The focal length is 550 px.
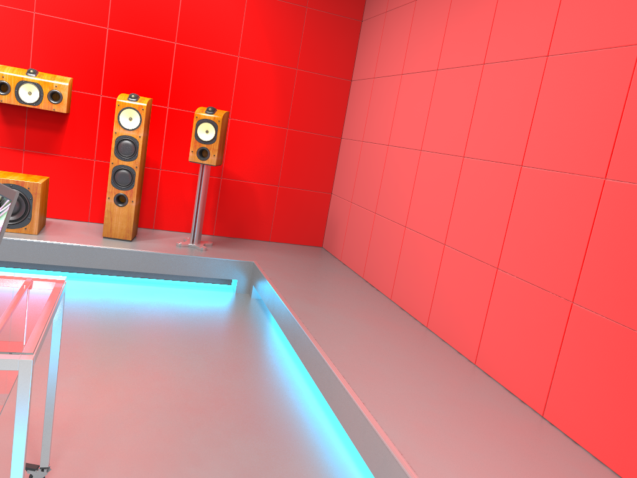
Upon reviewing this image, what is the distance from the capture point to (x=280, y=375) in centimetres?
284

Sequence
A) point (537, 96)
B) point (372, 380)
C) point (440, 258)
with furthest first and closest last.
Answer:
point (440, 258), point (537, 96), point (372, 380)

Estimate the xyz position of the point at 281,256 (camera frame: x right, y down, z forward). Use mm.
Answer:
(-297, 137, 4426)

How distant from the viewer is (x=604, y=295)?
2059 millimetres

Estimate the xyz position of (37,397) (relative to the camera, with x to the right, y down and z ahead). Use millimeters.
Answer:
(-1145, 644, 2244)

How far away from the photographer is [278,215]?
488 cm

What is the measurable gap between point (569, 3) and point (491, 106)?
0.60 metres

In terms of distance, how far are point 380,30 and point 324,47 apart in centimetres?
56

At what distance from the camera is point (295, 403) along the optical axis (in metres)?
2.57

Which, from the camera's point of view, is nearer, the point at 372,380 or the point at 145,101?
the point at 372,380

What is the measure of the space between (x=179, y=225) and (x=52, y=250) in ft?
3.84

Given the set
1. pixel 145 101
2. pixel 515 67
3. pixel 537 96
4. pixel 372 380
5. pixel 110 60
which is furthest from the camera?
pixel 110 60

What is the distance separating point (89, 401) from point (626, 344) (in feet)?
6.84

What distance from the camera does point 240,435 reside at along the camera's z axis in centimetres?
222

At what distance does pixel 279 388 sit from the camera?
2.70 m

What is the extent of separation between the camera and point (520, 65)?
105 inches

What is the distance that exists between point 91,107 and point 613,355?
388 centimetres

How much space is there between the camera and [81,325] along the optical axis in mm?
3029

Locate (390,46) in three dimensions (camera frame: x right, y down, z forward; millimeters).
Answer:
(537, -1433, 4120)

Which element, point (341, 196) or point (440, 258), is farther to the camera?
point (341, 196)

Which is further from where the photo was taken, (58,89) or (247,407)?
(58,89)

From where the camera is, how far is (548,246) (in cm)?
236

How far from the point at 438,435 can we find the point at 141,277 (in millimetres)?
2732
